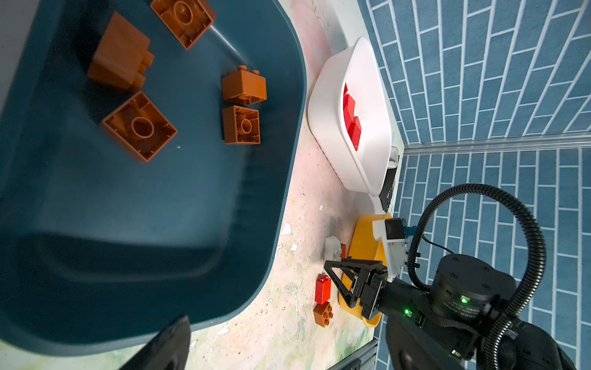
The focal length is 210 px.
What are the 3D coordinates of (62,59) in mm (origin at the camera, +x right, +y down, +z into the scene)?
(-140, -70, 125)

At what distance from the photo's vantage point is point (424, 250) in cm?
78.9

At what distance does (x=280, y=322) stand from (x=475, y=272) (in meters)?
0.256

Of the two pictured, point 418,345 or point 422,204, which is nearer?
point 418,345

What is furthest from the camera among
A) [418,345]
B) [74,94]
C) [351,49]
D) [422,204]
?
[422,204]

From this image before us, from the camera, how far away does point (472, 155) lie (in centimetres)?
82.1

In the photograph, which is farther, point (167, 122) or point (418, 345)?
point (167, 122)

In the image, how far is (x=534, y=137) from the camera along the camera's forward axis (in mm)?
722

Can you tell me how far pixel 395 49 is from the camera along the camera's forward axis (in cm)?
57.1

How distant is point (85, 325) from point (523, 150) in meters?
1.103

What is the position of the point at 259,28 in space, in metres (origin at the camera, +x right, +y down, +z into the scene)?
(-0.034, -0.132, 0.199)

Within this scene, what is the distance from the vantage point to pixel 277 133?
0.733 feet

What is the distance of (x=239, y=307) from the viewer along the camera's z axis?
0.160 meters

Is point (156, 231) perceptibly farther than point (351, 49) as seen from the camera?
No

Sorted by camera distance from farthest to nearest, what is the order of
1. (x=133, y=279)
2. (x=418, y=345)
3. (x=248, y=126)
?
(x=248, y=126) > (x=133, y=279) > (x=418, y=345)

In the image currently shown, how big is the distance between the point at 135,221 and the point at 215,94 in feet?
0.423

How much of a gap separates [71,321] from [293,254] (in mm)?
257

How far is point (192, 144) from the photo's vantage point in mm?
191

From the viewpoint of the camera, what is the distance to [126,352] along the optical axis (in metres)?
0.152

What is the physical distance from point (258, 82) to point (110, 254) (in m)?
0.185

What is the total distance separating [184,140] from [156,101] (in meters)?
0.033

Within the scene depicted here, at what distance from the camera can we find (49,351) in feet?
0.264

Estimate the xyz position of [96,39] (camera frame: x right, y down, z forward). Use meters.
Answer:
(-0.131, -0.089, 0.139)
